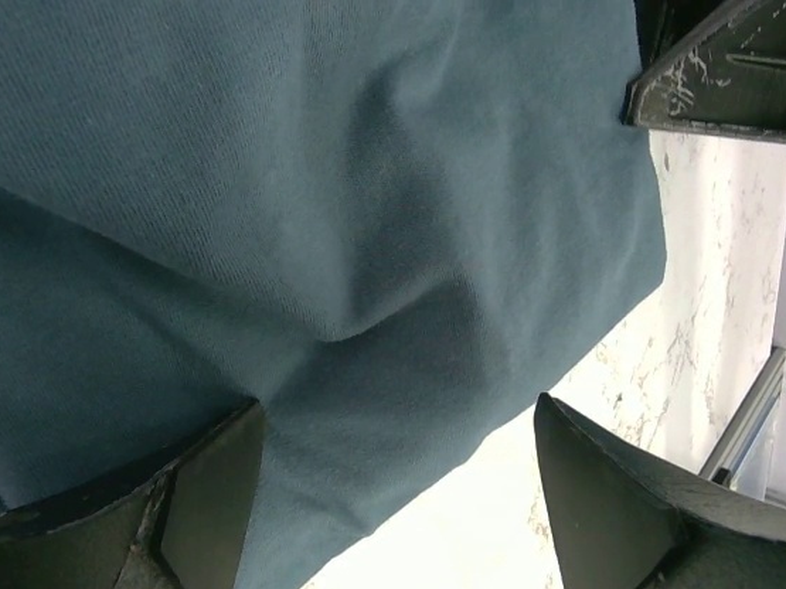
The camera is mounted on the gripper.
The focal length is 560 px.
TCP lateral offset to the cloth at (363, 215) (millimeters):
left 7
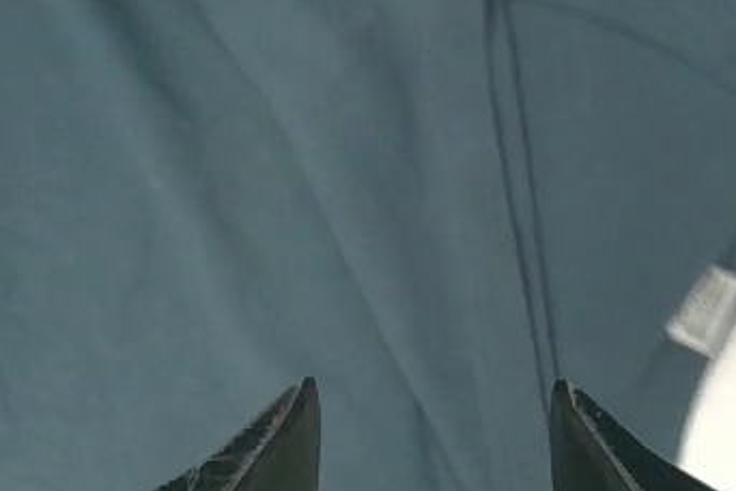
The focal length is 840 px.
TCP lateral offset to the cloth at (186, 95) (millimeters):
left 83
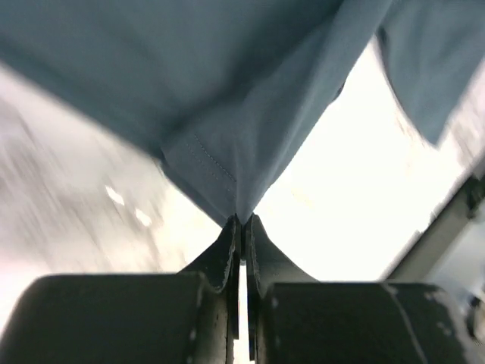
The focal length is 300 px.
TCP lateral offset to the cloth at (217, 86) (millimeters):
left 15
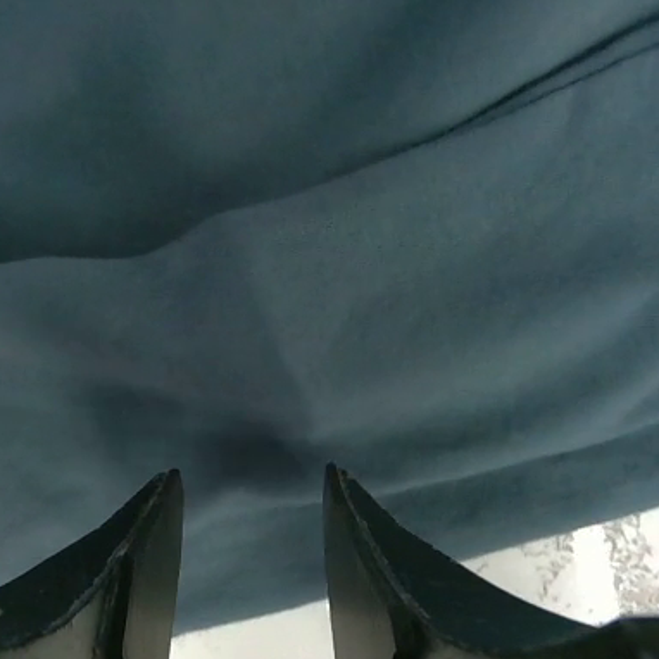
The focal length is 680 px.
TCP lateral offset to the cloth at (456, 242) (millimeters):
right 46
